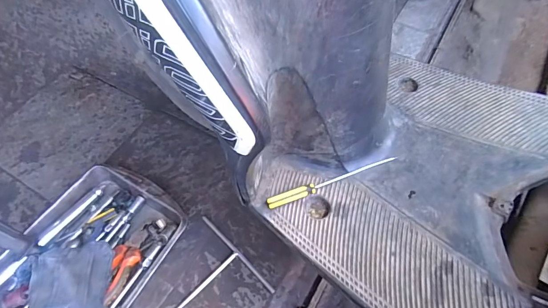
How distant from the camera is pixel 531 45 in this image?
39.98 inches

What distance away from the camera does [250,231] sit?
0.661 m

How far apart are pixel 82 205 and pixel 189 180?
20.9 cm

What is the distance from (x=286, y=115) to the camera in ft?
1.307

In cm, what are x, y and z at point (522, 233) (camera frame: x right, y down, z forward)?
(30.5, 9.7, 41.9)

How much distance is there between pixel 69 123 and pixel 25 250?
0.335 metres

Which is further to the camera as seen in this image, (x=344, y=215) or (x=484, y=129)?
(x=484, y=129)

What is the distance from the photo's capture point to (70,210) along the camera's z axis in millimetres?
657

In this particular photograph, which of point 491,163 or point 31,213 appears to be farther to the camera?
point 31,213

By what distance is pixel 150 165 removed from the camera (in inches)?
29.10

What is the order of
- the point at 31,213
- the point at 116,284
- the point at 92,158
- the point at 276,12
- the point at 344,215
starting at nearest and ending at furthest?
the point at 276,12
the point at 344,215
the point at 116,284
the point at 31,213
the point at 92,158

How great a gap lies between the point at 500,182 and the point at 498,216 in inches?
1.86

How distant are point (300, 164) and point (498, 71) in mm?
783

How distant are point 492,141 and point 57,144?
2.778 ft

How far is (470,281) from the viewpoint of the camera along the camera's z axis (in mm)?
374

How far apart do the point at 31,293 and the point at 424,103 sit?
67.7 cm

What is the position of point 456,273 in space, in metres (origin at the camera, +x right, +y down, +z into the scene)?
(0.204, 0.133, 0.383)

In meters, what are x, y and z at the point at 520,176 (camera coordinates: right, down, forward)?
(0.317, 0.028, 0.439)

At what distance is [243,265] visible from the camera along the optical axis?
62.7 centimetres

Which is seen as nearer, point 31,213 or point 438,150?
point 438,150

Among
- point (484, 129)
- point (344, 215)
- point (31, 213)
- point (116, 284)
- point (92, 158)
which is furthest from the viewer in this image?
point (92, 158)

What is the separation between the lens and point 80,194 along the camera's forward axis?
0.672 metres

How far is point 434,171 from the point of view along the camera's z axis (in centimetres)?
46.1
